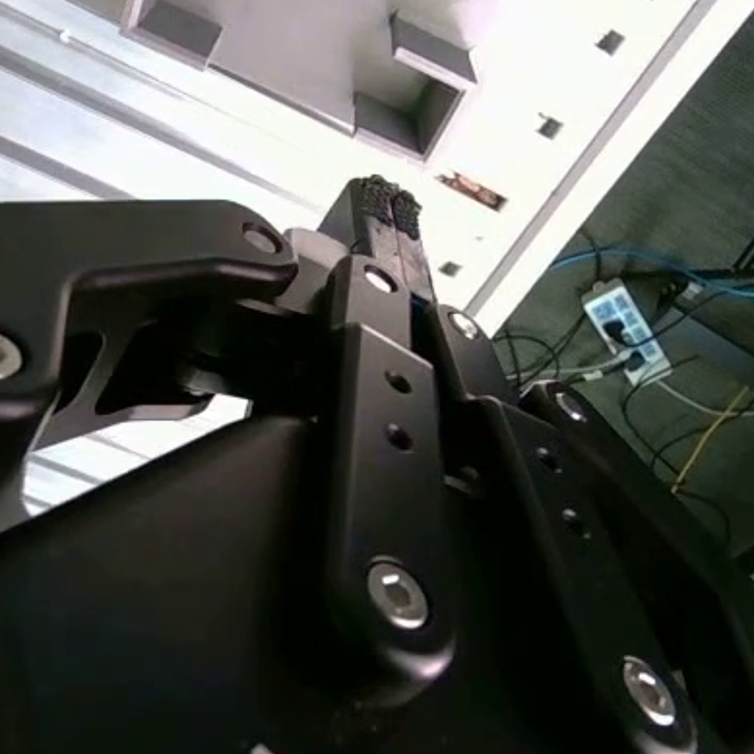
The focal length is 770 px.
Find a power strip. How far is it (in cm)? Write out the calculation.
Position in the image: (609, 305)
Opposite edges: (607, 344), (647, 321)
Apparent size = √((647 - 607)² + (344 - 321)²) = 46 px
Physical size ≈ 7.8 cm
Depth = focal length × physical size / apparent size = 770 × 7.8 / 46 = 130.6 cm
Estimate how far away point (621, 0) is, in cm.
29.8
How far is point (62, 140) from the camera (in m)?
0.347
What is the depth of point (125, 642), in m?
0.063
